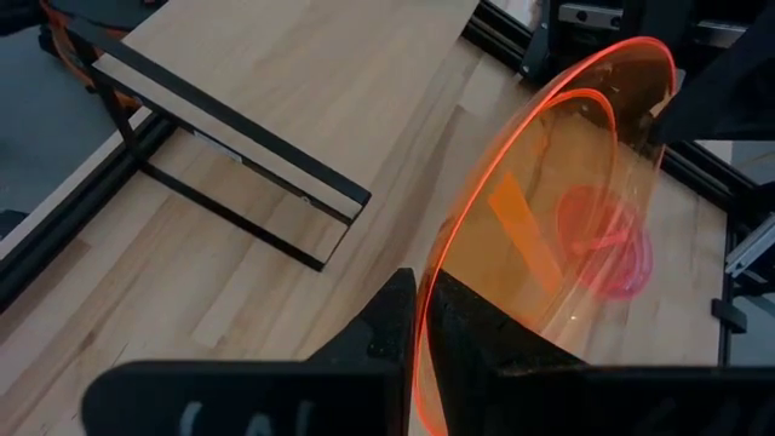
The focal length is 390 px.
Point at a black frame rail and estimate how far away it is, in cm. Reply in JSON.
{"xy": [90, 38], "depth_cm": 22.1}
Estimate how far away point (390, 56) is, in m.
0.328
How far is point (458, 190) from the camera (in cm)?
48.4
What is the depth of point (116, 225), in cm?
35.5
